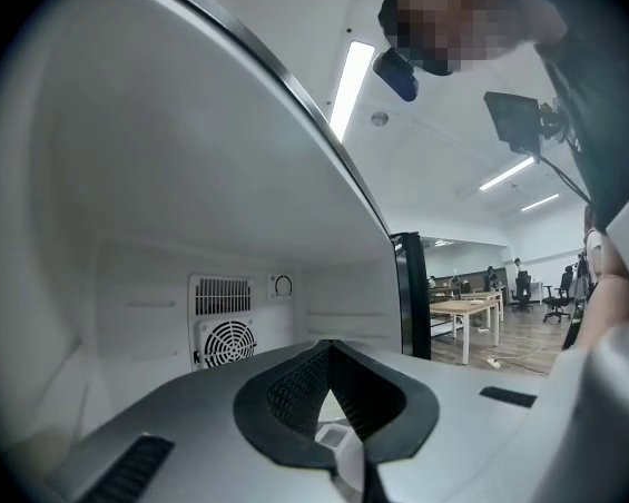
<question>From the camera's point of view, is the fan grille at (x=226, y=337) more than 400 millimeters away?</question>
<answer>Nope.</answer>
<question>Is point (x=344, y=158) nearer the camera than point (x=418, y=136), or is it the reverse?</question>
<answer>Point (x=344, y=158).</answer>
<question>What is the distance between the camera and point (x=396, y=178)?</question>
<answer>About 3079 millimeters.</answer>
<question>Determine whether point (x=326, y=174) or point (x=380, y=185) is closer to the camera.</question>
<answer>Point (x=326, y=174).</answer>
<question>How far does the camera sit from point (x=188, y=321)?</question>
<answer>About 177 millimeters.</answer>
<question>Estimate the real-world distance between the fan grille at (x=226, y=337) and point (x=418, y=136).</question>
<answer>About 3363 millimeters.</answer>
